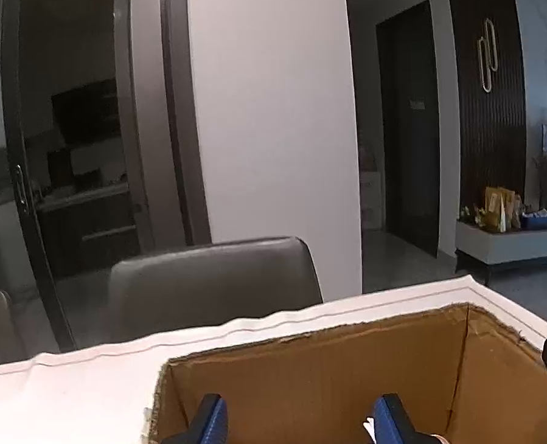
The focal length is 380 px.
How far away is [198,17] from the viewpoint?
1.190 meters

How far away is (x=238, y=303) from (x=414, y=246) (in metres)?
2.781

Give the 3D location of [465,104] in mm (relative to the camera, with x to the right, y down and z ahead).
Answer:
(1247, -861, 2217)

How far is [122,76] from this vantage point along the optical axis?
1.412m

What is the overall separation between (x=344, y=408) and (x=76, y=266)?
10.859 ft

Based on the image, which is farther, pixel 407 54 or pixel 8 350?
pixel 407 54

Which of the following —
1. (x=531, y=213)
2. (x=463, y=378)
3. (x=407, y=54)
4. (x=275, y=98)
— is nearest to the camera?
(x=463, y=378)

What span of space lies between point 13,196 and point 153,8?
914 mm

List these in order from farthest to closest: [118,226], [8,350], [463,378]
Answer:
[118,226] > [8,350] > [463,378]

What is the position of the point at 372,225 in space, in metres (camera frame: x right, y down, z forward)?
(0.947, 0.021, 3.550)

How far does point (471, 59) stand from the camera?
214.7cm

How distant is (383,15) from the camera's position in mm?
2981

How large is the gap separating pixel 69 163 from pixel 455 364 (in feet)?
11.792

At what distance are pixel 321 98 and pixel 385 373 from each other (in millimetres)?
1226

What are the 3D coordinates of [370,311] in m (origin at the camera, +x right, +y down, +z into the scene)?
(0.152, 0.138, 0.560)

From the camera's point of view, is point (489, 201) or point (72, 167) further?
point (72, 167)

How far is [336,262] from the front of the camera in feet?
4.842

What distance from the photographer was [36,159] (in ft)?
9.936

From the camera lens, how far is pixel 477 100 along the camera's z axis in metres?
2.219

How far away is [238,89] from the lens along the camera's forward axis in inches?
50.10

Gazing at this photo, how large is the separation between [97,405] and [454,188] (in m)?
2.564

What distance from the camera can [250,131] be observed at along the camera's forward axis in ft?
4.295
